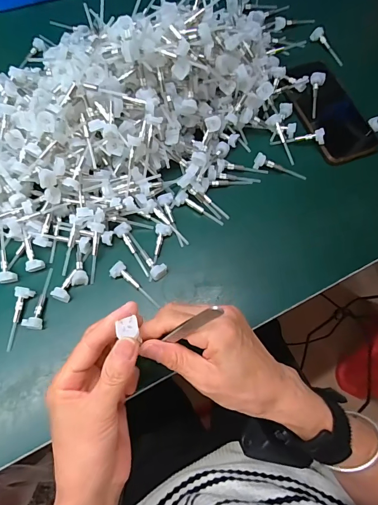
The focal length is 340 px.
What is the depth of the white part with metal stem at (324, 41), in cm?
50.3
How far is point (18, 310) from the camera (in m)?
0.343
